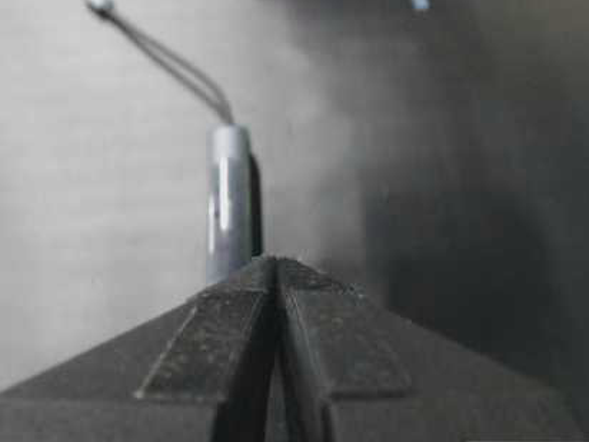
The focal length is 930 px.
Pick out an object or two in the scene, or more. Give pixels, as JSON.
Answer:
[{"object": "hub", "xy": [229, 200]}]

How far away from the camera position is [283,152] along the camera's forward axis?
0.504 metres

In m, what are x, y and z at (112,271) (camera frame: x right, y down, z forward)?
(-0.093, 0.025, 0.471)

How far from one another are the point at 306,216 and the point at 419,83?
4.58 inches

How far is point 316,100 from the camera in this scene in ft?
1.739

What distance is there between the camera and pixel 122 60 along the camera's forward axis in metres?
0.574

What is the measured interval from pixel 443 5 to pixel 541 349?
25.2 centimetres

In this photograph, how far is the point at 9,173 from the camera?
1.710ft

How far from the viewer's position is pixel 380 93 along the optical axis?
1.737ft

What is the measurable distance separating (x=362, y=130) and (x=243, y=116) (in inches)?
2.69

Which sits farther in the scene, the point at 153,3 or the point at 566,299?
the point at 153,3

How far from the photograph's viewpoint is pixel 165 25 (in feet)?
1.927

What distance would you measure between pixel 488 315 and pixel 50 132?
0.273m

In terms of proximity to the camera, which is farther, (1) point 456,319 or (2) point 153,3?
(2) point 153,3

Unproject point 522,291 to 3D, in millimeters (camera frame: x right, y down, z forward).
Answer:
(106, 33, 436)

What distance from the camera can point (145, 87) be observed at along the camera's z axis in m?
0.556

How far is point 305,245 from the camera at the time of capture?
0.462 meters
